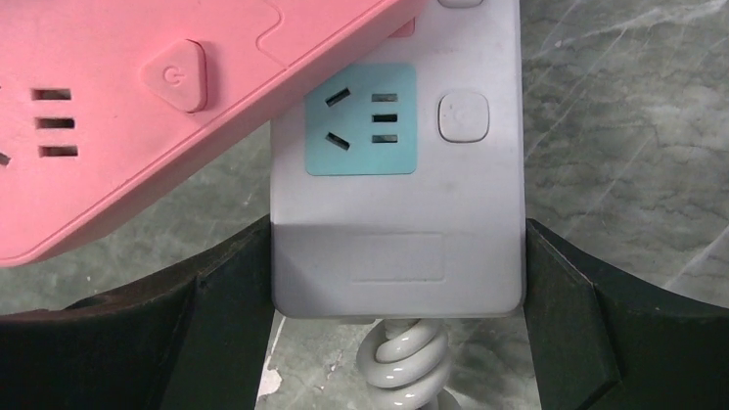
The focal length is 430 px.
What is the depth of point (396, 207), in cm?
12.2
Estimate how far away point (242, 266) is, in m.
0.109
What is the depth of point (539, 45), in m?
0.193
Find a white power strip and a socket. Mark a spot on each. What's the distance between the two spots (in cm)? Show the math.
White power strip: pixel (398, 174), depth ≈ 12.2 cm
Socket: pixel (361, 107), depth ≈ 12.2 cm
Gap in the image plane ≈ 2.2 cm
Depth gap = 12.2 − 12.2 = 0.0 cm
Straight-line distance = √(gap in the image plane² + depth gap²) = √(2.2² + 0.0²) = 2.2 cm
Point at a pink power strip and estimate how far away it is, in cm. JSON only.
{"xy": [171, 38], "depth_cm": 9.3}
